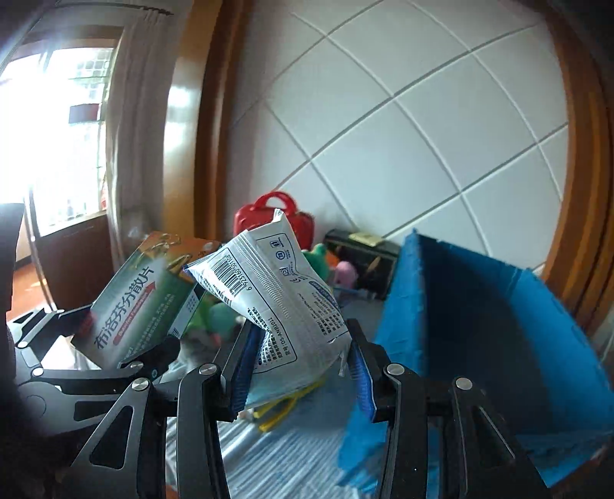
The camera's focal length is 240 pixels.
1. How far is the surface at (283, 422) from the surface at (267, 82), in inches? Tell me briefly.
Going straight from the surface at (283, 422) to the surface at (267, 82) covers 47.4 inches.
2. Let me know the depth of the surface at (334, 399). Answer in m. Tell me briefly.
The surface at (334, 399) has a depth from the camera of 0.419 metres.
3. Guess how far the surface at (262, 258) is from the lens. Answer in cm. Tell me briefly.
The surface at (262, 258) is at a depth of 11.8 centimetres.
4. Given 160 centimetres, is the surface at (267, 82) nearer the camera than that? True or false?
True
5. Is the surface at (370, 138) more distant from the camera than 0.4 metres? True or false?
True
